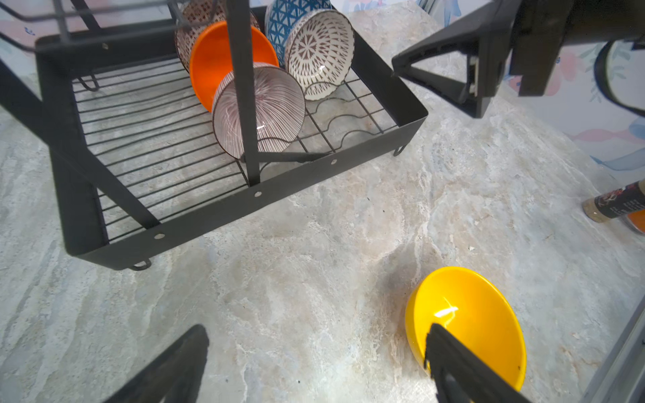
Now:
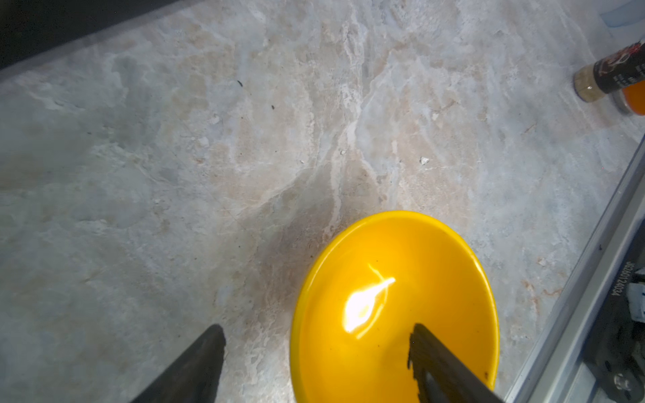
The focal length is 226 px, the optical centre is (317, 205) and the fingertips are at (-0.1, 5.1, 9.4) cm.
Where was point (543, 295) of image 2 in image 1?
[581, 363]
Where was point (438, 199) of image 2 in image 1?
[483, 273]
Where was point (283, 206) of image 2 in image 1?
[389, 262]
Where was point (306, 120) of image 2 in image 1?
[400, 218]
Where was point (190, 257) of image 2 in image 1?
[345, 280]
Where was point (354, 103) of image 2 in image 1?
[426, 212]
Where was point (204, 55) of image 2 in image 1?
[353, 185]
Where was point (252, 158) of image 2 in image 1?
[374, 235]
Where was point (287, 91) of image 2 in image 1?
[390, 203]
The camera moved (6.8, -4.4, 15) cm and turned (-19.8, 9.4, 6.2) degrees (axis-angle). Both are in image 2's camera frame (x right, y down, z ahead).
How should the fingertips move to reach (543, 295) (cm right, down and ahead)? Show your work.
In image 1: (581, 363)
Lens distortion: small, but non-square pixels can throw off triangulation
Depth by eye ≈ 21.3 cm
Right of the camera ≈ 21.4 cm
Down from the camera ≈ 7.9 cm
Offset = (right, down, depth) - fingertips = (21.4, 7.9, 21.3) - (-0.1, 5.1, 9.4) = (21.5, 2.8, 11.9) cm
Would the fingertips close on that exact spot? no
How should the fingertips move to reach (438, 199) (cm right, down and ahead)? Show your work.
In image 1: (483, 273)
Lens distortion: small, but non-square pixels can throw off triangulation
Depth by eye ≈ 19.4 cm
Right of the camera = (x - centre x) × depth / focal length = (438 - 317) × 19.4 / 226 = 10.4 cm
Down from the camera = (y - centre y) × depth / focal length = (199 - 205) × 19.4 / 226 = -0.5 cm
Offset = (right, down, depth) - fingertips = (10.4, -0.5, 19.4) - (-0.1, 5.1, 9.4) = (10.5, -5.6, 10.0) cm
Would the fingertips close on that exact spot? no
